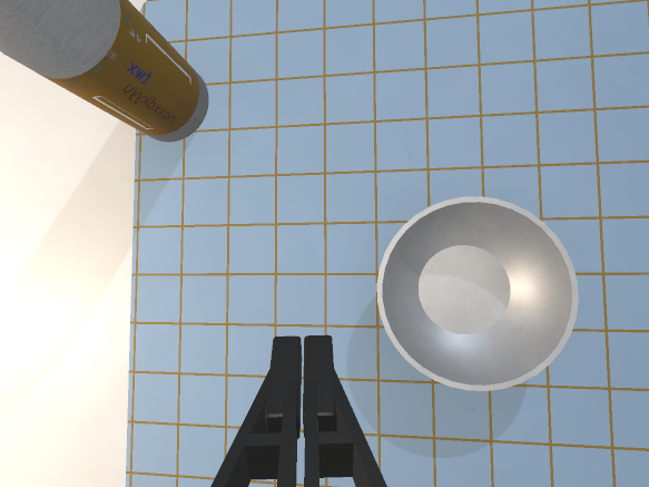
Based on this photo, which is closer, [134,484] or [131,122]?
[131,122]

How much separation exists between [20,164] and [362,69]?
0.854 ft

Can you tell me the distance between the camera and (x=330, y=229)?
0.276m

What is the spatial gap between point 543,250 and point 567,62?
0.122m

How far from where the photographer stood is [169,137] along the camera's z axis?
0.286m

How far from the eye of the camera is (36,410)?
0.982 ft

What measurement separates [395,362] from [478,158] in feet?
0.450

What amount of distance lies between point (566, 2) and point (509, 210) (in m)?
0.145

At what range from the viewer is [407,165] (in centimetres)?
27.1

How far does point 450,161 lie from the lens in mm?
268

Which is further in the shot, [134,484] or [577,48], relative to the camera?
[134,484]

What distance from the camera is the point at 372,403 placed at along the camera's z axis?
265 mm

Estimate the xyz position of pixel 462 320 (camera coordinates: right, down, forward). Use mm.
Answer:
(83, 46, 257)

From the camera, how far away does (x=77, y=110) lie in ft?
1.015

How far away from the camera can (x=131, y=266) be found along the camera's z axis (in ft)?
0.964

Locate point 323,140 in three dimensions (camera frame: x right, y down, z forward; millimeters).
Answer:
(-1, -68, 280)
